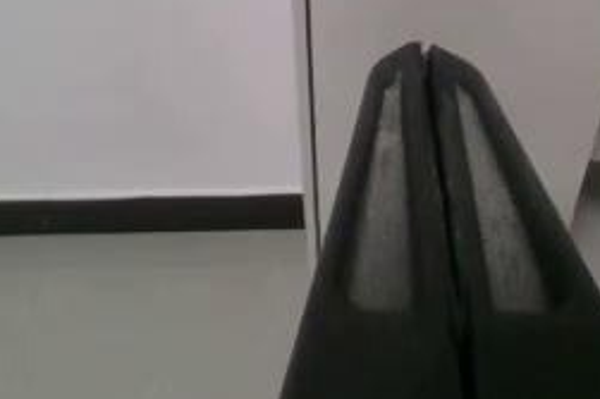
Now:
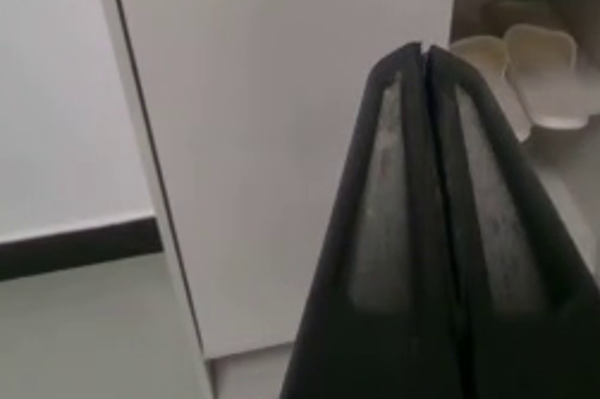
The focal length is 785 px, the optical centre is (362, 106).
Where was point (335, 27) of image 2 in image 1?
[508, 30]
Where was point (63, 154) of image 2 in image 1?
[216, 121]
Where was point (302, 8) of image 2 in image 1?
[478, 7]
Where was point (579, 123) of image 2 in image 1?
out of view
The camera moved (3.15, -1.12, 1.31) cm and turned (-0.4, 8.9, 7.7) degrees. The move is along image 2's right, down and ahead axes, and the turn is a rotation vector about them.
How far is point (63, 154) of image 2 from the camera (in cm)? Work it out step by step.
Same point in image 1: (216, 121)
Lens distortion: small
Without the rotation = (216, 121) rotated by (0.4, -8.9, -7.7) degrees = (89, 145)
Parallax in x = 89 - 63 = 26 px
Pixels from centre = 89 - 362 = -273 px
Depth = (focal length * move right - pixels from centre * move ahead) / parallax = (785 * 3.15 - (-273) * 1.31) / 26 = (2472.75 - (-357.63)) / 26 = 2830.38 / 26 = 108.9 cm
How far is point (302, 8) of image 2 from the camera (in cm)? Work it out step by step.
Same point in image 1: (478, 7)
Lens distortion: small
Without the rotation = (478, 7) rotated by (0.4, -8.9, -7.7) degrees = (341, -4)
Parallax in x = 341 - 302 = 39 px
Pixels from centre = 341 - 362 = -21 px
Depth = (focal length * move right - pixels from centre * move ahead) / parallax = (785 * 3.15 - (-21) * 1.31) / 39 = (2472.75 - (-27.51)) / 39 = 2500.26 / 39 = 64.1 cm
